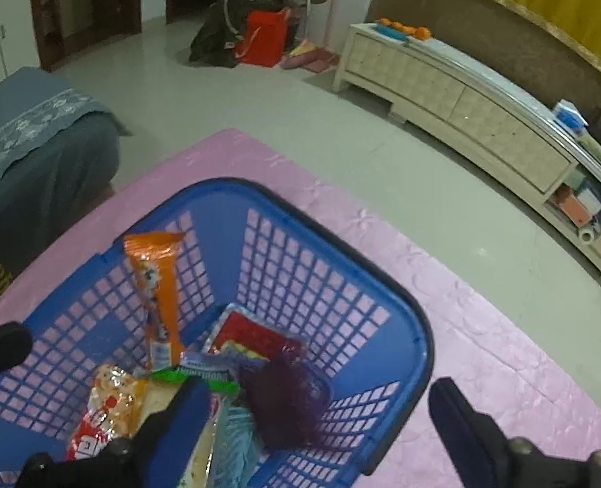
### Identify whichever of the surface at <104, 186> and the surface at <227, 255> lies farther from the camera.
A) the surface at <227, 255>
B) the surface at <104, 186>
B

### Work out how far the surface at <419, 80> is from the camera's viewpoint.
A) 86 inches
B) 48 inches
B

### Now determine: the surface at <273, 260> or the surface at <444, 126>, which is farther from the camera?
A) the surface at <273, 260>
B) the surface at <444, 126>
B

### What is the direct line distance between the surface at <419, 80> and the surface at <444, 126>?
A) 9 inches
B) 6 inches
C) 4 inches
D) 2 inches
A

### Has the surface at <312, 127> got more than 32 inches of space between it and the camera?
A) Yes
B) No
A

